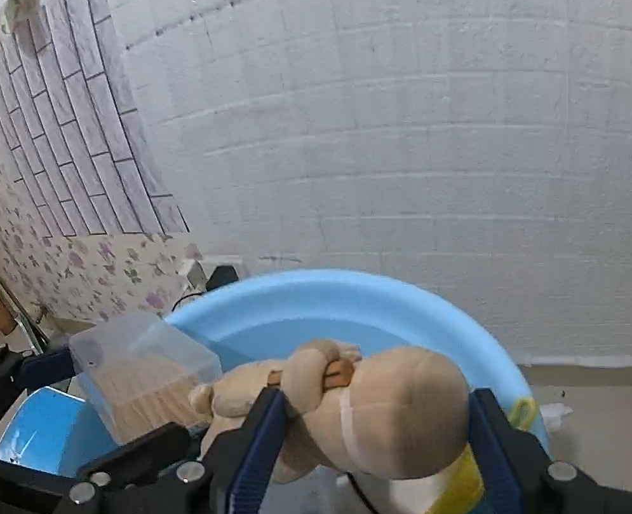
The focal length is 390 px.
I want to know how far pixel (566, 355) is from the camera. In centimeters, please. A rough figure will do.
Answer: Around 69 centimeters.
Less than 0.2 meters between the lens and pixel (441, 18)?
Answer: No.
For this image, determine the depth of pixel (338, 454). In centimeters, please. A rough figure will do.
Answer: Around 10 centimeters.
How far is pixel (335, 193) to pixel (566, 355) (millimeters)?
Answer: Around 591 millimeters.
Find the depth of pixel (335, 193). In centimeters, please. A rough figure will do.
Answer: Around 63 centimeters.
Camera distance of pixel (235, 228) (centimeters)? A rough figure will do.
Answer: Around 75 centimeters.
